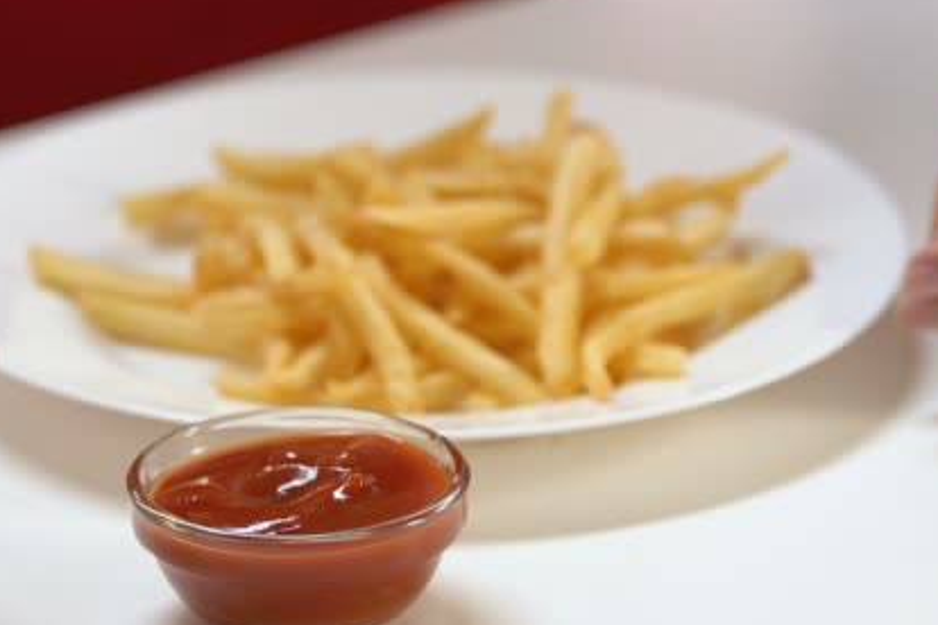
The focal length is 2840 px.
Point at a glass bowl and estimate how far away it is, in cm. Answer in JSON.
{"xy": [295, 562], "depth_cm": 56.7}
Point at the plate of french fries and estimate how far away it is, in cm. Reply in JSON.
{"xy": [415, 250], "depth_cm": 69.8}
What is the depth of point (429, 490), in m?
0.592
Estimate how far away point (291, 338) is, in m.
0.697
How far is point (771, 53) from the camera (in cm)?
100.0
